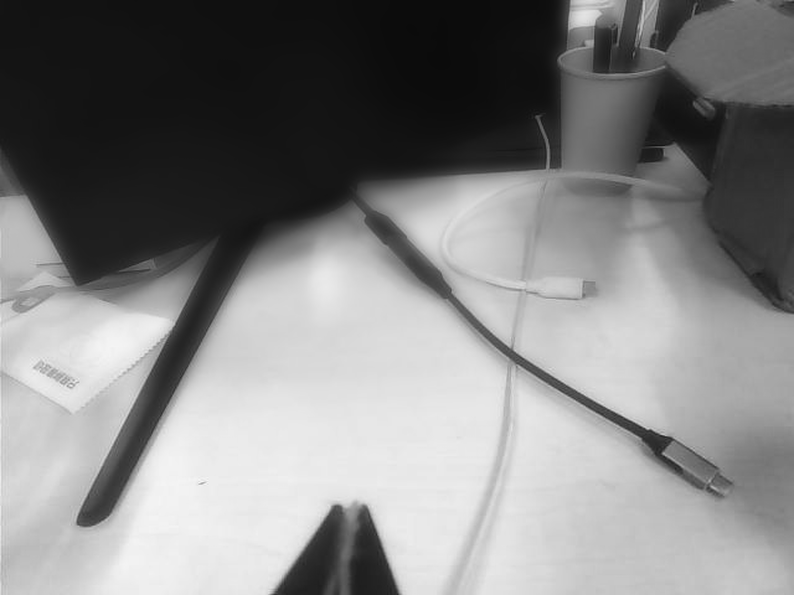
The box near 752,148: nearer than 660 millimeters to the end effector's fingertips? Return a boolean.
true
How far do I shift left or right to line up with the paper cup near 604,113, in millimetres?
right 141 millimeters
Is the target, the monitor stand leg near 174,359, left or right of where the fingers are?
left
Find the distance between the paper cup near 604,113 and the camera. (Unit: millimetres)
389 millimeters
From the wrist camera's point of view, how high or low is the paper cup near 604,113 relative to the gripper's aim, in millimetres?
up 3 millimeters
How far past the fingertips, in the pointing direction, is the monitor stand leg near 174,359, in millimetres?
186 millimeters
